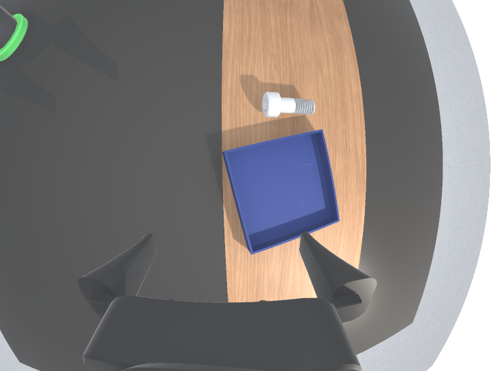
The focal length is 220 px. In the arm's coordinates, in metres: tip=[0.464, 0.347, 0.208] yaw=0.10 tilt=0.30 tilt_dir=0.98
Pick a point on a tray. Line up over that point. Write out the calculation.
Tray: at (282, 189)
Where the gripper would land: (212, 208)
Error right in the image ~ 0.088 m
Error up in the image ~ 0.019 m
Image right, in the arm's axes = (cos(yaw), sin(yaw)) = (cos(0.10), sin(0.10)) = (0.995, 0.100)
Image up, in the arm's axes = (-sin(yaw), cos(yaw)) = (-0.100, 0.995)
Move = error right * image right + error up * image up = 0.088 * (0.995, 0.100) + 0.019 * (-0.100, 0.995) = (0.086, 0.028) m
Goal = tip + move = (0.464, 0.347) + (0.086, 0.028) = (0.550, 0.375) m
Length of the move = sqrt(0.086**2 + 0.028**2) = 0.090 m
Already lined up (within 0.02 m)? 0.090 >= 0.02, so no
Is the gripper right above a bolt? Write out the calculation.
Bolt: at (285, 105)
Where the gripper would land: (212, 208)
Error right in the image ~ 0.087 m
Error up in the image ~ 0.122 m
Image right, in the arm's axes = (cos(yaw), sin(yaw)) = (cos(0.10), sin(0.10)) = (0.995, 0.100)
Image up, in the arm's axes = (-sin(yaw), cos(yaw)) = (-0.100, 0.995)
Move = error right * image right + error up * image up = 0.087 * (0.995, 0.100) + 0.122 * (-0.100, 0.995) = (0.074, 0.130) m
Goal = tip + move = (0.464, 0.347) + (0.074, 0.130) = (0.538, 0.477) m
Length of the move = sqrt(0.074**2 + 0.130**2) = 0.150 m
Lined up (within 0.02 m)? 0.150 >= 0.02, so no
